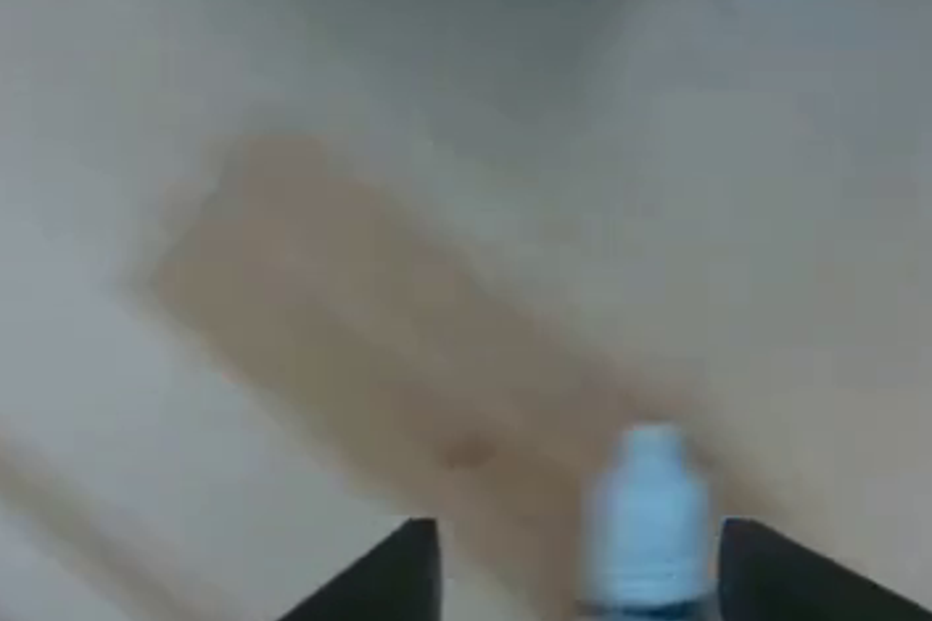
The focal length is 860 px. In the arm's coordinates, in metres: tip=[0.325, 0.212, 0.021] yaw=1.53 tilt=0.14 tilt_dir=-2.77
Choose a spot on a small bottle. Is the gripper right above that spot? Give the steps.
Small bottle: pixel (648, 582)
Where the gripper would land: (575, 471)
Gap right in the picture ≈ 0.011 m
Gap up in the picture ≈ -0.013 m
Picture right, in the arm's axes = (cos(yaw), sin(yaw)) = (cos(1.53), sin(1.53)) = (0.041, 0.999)
Picture up, in the arm's axes = (-sin(yaw), cos(yaw)) = (-0.999, 0.041)
Move = gap right * picture right + gap up * picture up = 0.011 * (0.041, 0.999) + (-0.013) * (-0.999, 0.041) = (0.013, 0.010) m
Goal = tip + move = (0.325, 0.212) + (0.013, 0.010) = (0.338, 0.222) m
Length of the move = sqrt(0.013^2 + 0.010^2) = 0.016 m
Lined up (within 0.02 m)? 0.016 < 0.02, so yes
